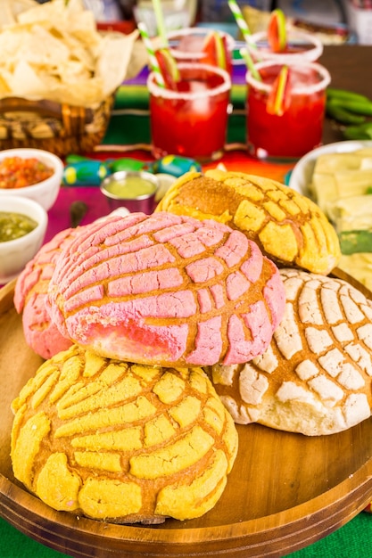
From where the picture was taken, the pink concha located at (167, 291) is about 52.9 cm away.
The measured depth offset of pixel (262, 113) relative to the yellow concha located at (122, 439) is 34.8 cm.
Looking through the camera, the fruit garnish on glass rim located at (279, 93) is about 83.3 cm away.
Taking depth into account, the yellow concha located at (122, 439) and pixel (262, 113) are 44.1 cm apart.
